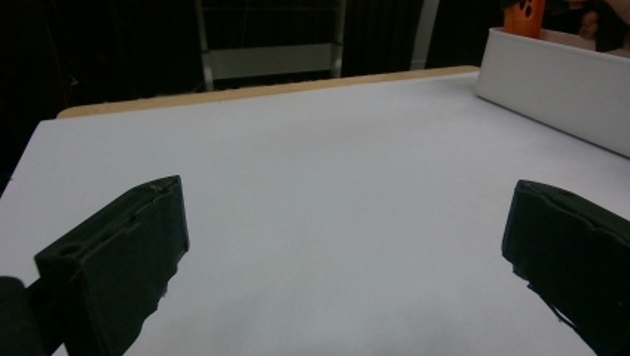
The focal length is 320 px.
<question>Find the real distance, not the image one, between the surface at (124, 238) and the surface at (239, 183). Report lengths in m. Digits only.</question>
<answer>0.212</answer>
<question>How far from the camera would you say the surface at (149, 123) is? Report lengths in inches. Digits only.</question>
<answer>14.1</answer>
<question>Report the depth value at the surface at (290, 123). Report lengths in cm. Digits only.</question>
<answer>37.8</answer>
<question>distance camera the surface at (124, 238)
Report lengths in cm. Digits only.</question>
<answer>6.4</answer>
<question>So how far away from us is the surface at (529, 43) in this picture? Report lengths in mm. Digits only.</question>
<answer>398</answer>
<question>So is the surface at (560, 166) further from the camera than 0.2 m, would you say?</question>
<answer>yes</answer>
